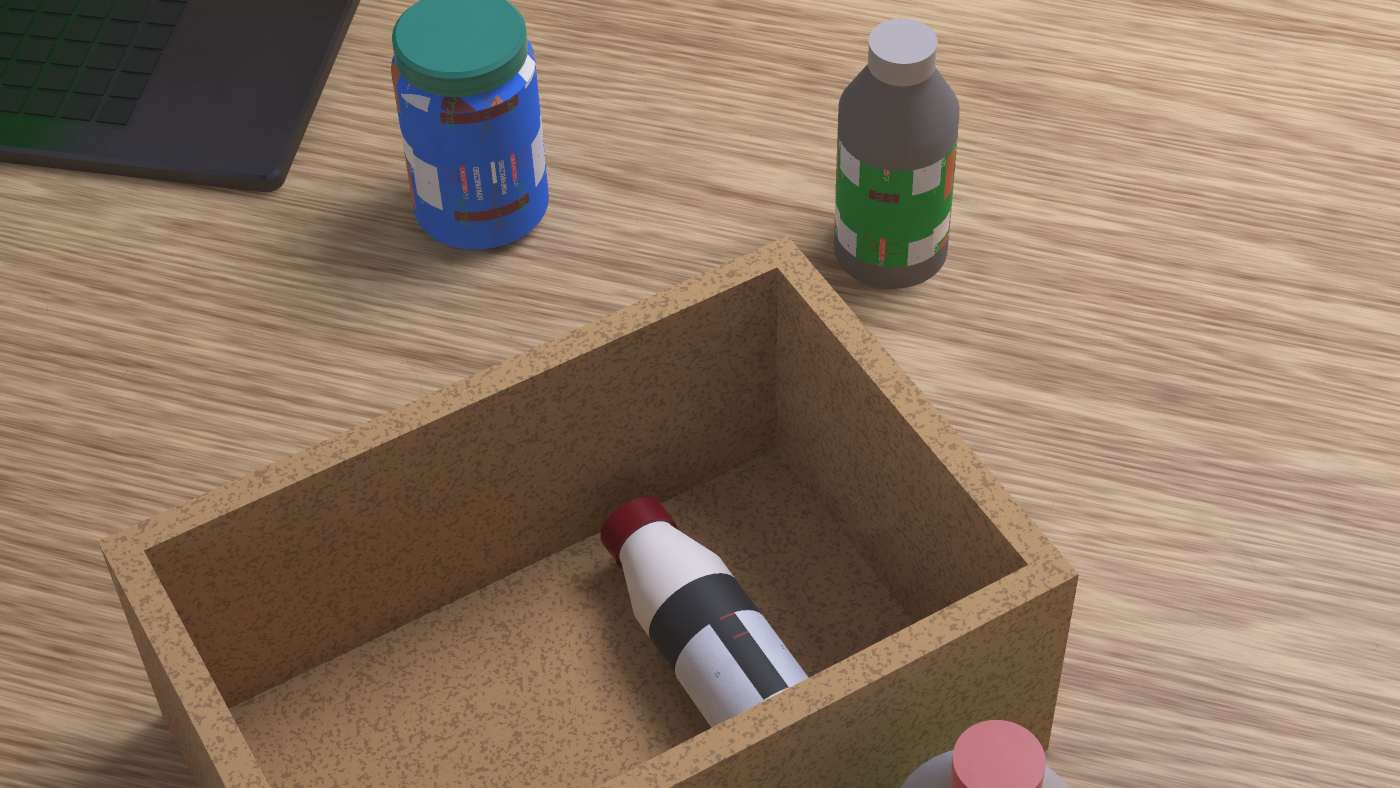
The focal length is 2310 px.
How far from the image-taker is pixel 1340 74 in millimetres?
1179

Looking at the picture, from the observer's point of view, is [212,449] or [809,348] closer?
[809,348]

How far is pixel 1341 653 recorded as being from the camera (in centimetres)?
95.2

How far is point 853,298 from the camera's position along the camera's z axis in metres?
1.086

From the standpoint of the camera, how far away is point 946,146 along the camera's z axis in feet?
3.385

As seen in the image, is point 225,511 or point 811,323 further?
point 811,323

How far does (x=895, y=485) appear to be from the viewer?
919mm

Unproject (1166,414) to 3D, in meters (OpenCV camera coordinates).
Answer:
(0.210, 0.009, 1.036)

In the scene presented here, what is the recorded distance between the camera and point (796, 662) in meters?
0.914

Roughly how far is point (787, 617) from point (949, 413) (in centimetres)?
13.5

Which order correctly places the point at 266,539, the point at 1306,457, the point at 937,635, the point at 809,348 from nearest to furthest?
the point at 937,635 → the point at 266,539 → the point at 809,348 → the point at 1306,457

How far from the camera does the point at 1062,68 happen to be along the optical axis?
1.186 m

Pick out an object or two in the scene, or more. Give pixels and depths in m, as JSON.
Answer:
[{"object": "bottle", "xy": [697, 614], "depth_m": 0.917}]

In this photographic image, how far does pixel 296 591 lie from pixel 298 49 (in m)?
0.380

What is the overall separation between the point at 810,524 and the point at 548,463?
4.93 inches

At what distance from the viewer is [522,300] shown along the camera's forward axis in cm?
109.0

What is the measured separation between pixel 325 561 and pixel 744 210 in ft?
1.032

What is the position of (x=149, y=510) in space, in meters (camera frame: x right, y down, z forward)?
(-0.242, 0.051, 1.014)
